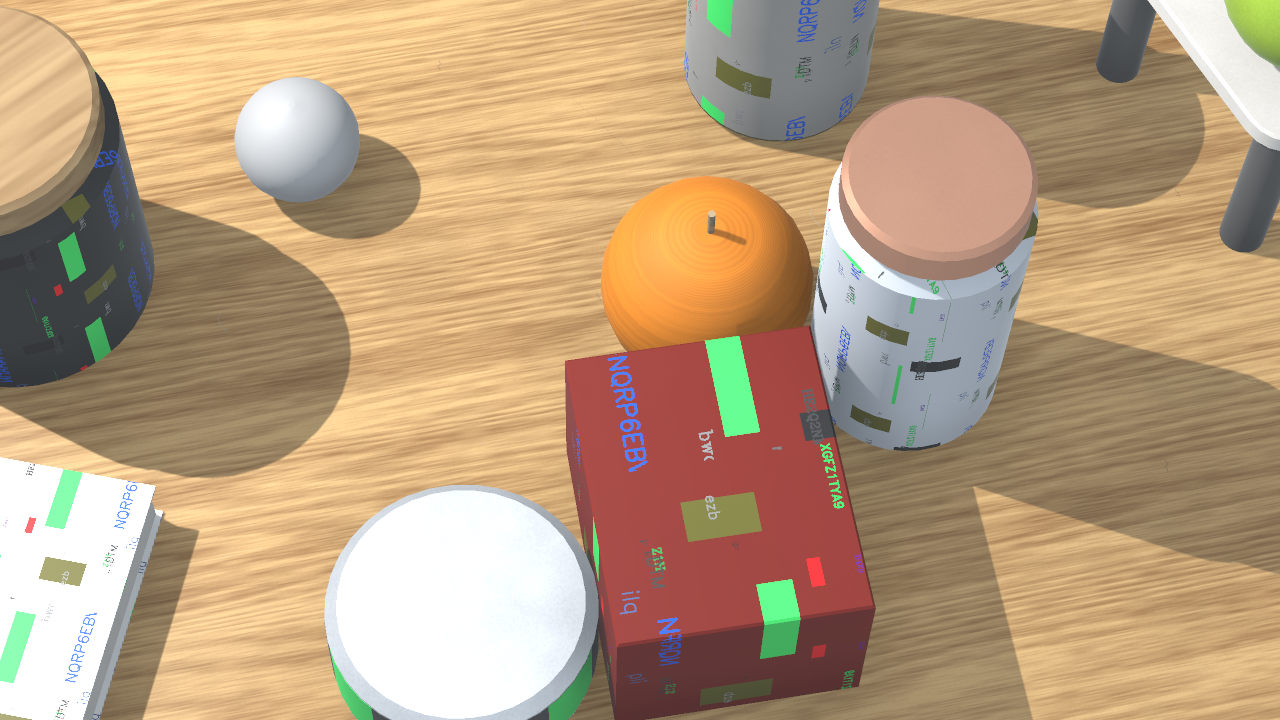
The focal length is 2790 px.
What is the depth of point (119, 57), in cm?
100.0
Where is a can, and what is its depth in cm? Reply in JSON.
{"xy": [463, 611], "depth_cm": 85.9}
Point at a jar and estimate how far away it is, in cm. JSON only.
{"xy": [922, 270], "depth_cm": 82.6}
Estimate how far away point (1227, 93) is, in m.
0.92
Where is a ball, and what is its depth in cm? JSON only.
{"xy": [297, 139], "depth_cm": 93.7}
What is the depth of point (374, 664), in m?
0.85
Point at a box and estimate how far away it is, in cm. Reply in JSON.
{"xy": [716, 524], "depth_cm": 84.4}
